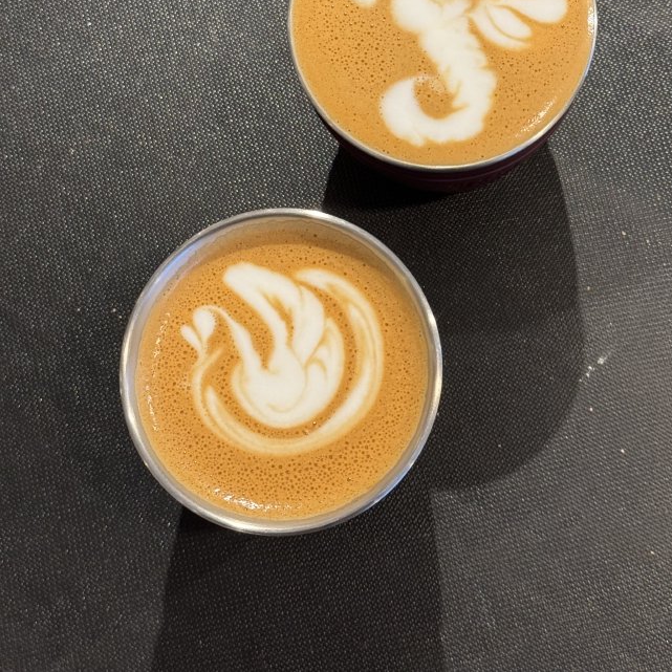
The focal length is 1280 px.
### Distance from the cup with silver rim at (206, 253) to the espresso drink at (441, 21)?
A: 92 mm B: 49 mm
A

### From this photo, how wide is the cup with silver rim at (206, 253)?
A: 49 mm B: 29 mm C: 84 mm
C

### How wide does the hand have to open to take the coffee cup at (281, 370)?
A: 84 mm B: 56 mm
A

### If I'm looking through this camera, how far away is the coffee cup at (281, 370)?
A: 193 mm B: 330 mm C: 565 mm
B

